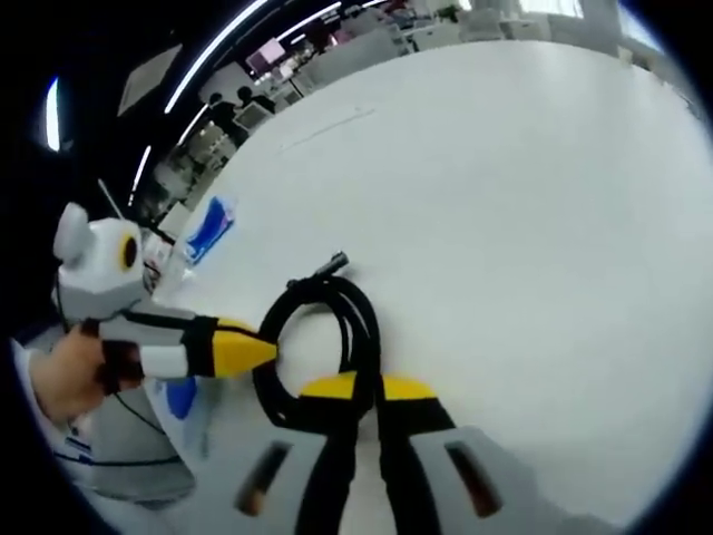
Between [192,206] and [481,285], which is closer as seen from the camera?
[481,285]

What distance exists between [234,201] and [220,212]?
0.233 ft

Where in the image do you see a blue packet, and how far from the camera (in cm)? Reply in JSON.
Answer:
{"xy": [210, 229], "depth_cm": 36.3}

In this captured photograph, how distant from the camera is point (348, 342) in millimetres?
137

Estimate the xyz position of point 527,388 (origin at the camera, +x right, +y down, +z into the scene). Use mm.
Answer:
(79, 58, 84)

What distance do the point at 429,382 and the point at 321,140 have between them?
1.255ft

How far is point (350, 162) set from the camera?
25.7 cm

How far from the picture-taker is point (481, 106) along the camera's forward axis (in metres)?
0.210

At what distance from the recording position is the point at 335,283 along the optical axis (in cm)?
15.0

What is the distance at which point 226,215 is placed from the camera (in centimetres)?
35.5

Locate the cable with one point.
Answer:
(354, 318)

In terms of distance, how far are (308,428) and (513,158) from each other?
224 millimetres

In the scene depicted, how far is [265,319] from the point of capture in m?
0.163

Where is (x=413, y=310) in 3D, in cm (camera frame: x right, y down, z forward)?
(2.8, 2.3, 13.5)

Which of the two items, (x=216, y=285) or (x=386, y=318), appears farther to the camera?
(x=216, y=285)

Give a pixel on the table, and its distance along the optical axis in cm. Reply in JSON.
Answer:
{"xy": [501, 201], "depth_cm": 14.1}

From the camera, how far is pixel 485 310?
115 millimetres

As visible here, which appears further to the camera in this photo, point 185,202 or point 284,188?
point 185,202

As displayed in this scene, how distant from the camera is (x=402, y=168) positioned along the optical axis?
206mm

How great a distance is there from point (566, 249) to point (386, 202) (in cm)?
14.5
